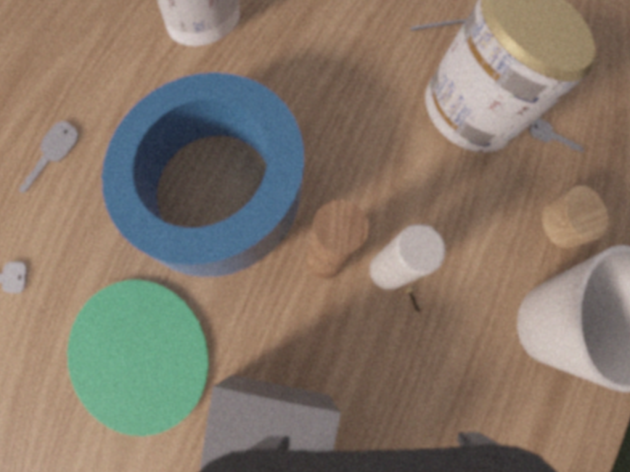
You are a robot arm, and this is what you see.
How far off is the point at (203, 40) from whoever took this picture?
Approx. 0.293m.
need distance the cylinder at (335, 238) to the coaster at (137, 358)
Approx. 0.152m.
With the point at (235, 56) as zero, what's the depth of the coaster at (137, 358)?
Approx. -0.055m.
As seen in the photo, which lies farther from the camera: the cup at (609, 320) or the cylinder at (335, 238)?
The cup.
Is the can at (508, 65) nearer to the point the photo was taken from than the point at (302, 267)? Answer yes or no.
Yes.
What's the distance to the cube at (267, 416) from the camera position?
Approx. 0.185m.
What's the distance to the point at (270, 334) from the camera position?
Approx. 0.253m.
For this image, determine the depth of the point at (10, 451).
Approx. 0.223m.
